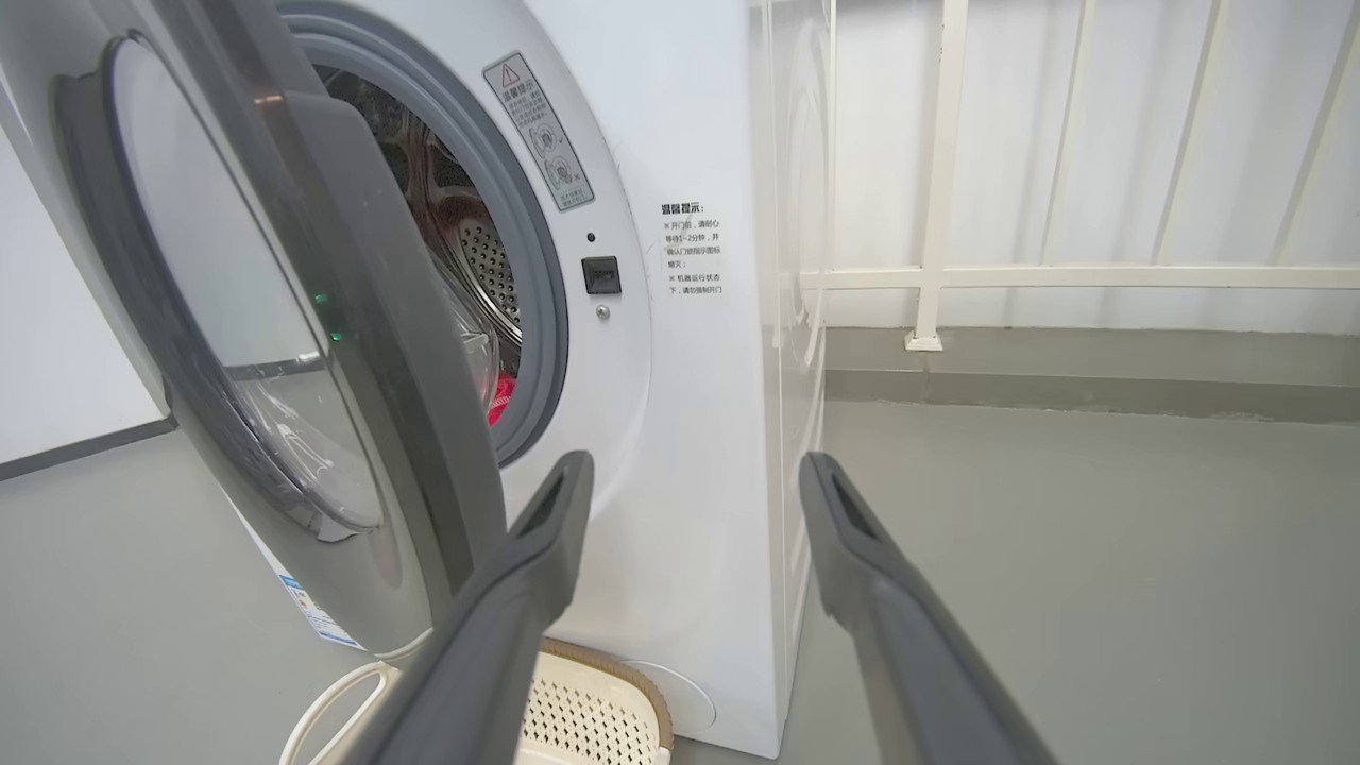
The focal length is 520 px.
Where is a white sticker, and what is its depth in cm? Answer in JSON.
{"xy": [692, 226], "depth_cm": 26.7}
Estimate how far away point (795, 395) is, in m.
0.409
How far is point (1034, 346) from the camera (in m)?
1.126
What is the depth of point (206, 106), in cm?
14.0
